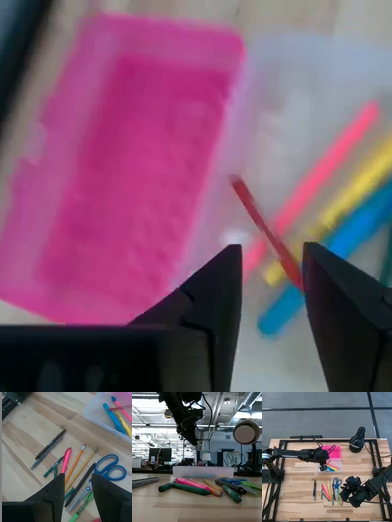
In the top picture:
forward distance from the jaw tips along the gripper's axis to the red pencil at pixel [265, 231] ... 4in
